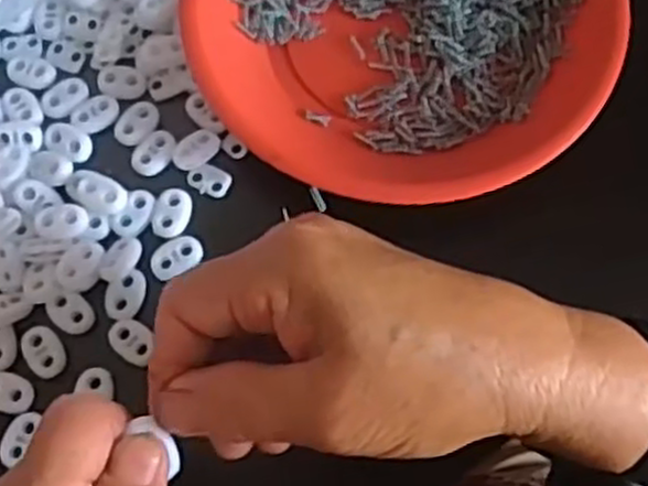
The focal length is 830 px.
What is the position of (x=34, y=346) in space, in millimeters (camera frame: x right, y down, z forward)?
(-120, 43, 347)

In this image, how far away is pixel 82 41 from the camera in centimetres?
39.6

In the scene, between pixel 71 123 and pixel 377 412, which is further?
pixel 71 123

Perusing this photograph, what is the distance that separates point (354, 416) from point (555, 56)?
22.0 centimetres

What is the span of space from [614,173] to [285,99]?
25.2cm

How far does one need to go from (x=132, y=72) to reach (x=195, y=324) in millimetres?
177

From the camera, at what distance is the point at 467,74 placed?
37.9cm

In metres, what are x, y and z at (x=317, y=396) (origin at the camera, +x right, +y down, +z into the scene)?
(-0.002, 0.043, 0.234)

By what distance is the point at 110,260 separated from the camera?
1.166 ft

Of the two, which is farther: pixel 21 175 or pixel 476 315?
pixel 21 175

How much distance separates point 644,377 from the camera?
0.812 ft

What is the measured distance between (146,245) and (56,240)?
0.038 metres

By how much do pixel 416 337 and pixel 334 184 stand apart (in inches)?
4.90

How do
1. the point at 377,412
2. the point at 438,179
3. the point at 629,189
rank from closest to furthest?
1. the point at 377,412
2. the point at 438,179
3. the point at 629,189

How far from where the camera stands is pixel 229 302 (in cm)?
24.6

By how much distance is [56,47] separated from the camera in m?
0.395

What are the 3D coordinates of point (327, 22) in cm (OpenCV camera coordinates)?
(0.2, -10.4, 39.4)

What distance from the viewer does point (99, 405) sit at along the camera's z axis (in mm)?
254

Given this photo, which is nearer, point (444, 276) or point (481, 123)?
point (444, 276)

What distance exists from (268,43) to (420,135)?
8.5cm

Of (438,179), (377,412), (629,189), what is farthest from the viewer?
(629,189)

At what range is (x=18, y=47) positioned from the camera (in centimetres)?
39.6

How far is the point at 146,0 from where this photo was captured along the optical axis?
38.2cm
